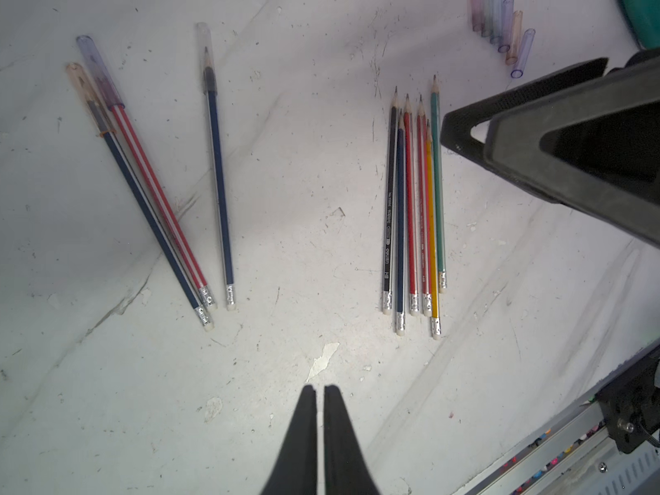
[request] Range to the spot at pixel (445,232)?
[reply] 263 millimetres.
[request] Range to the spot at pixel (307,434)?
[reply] 70 millimetres.
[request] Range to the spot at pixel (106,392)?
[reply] 193 millimetres.
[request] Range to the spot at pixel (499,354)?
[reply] 279 millimetres.
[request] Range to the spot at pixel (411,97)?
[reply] 253 millimetres.
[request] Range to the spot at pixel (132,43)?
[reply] 196 millimetres.
